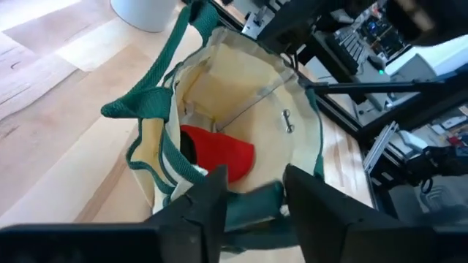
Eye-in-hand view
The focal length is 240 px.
Q1. Determine whether the bag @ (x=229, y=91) is positioned to the right of the gripper in the frame.
A1. no

Q2. How far ahead of the fingertips is the bag, measured along the gripper's pointing direction in inches?
A2. about 7.7 inches

